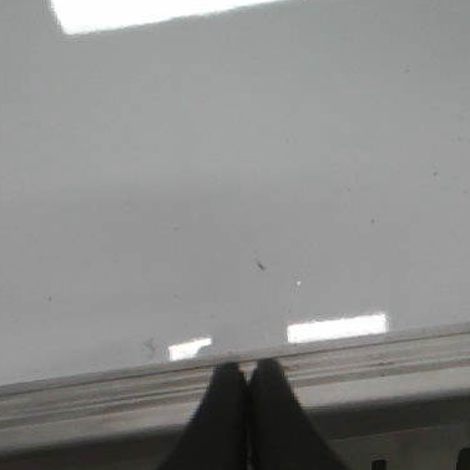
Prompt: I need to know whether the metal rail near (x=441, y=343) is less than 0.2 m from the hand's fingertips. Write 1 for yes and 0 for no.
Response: 1

